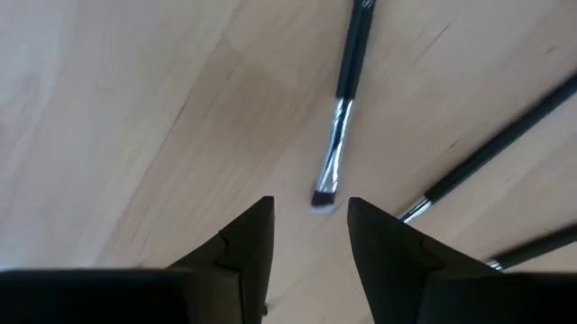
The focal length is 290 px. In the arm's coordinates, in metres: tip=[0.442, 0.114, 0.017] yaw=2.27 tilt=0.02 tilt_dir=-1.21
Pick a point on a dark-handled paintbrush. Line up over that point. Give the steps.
Dark-handled paintbrush: at (343, 99)
Where the gripper would land: (311, 181)
Gap right in the image ≈ 0.011 m
Gap up in the image ≈ 0.038 m
Image right, in the arm's axes = (cos(yaw), sin(yaw)) = (cos(2.27), sin(2.27)) = (-0.644, 0.765)
Image up, in the arm's axes = (-sin(yaw), cos(yaw)) = (-0.765, -0.644)
Move = gap right × image right + gap up × image up = 0.011 × (-0.644, 0.765) + 0.038 × (-0.765, -0.644) = (-0.036, -0.016) m
New position = tip + move = (0.442, 0.114) + (-0.036, -0.016) = (0.406, 0.098) m
Distance to move = √((-0.036)² + (-0.016)²) = 0.039 m
Lined up before the move (within 0.02 m)? 0.039 ≥ 0.02, so no
